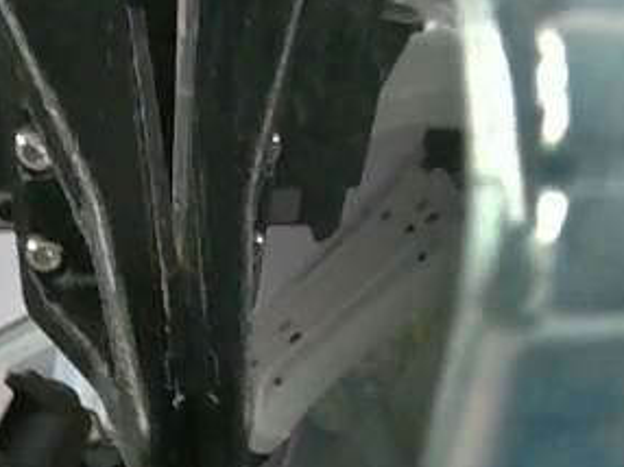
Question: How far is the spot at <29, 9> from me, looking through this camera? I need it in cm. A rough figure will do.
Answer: 12 cm.

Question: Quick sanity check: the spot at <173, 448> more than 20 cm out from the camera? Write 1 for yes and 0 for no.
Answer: 0

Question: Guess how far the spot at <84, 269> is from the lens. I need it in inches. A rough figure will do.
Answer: 6 in.

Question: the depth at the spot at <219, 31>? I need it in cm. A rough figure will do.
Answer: 12 cm.

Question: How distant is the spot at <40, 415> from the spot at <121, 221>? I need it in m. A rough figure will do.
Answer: 0.42 m.

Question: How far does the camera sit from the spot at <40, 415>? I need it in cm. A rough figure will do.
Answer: 49 cm.

